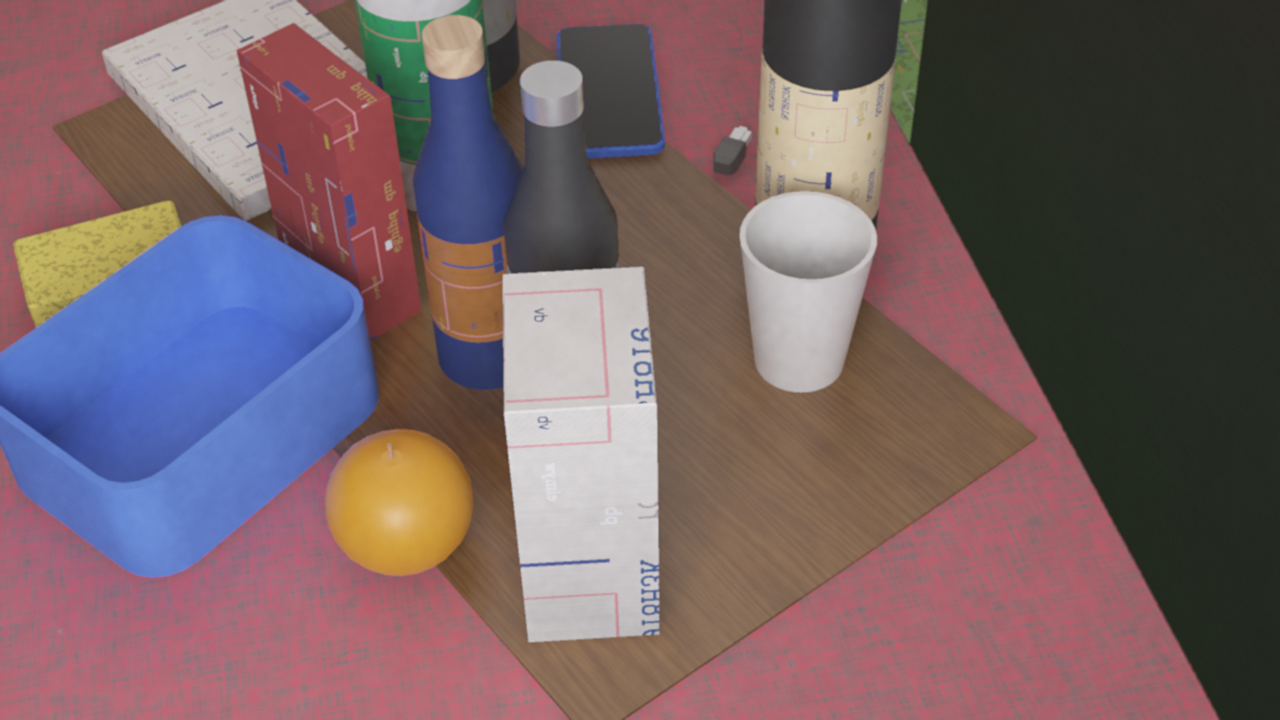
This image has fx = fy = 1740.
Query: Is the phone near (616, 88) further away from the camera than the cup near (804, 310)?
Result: yes
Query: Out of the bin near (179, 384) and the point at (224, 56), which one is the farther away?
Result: point at (224, 56)
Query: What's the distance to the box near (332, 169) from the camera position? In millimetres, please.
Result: 955
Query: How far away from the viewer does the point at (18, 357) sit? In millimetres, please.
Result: 948
